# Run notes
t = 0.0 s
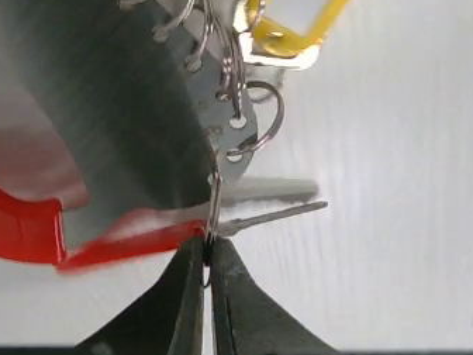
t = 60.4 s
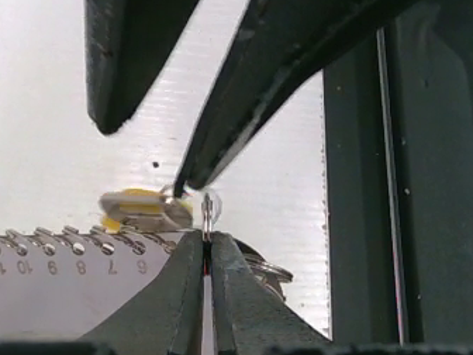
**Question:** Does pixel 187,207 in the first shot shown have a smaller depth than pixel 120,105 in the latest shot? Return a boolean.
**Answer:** False

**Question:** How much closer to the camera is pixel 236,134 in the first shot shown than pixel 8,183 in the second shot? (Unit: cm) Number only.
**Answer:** 8.3

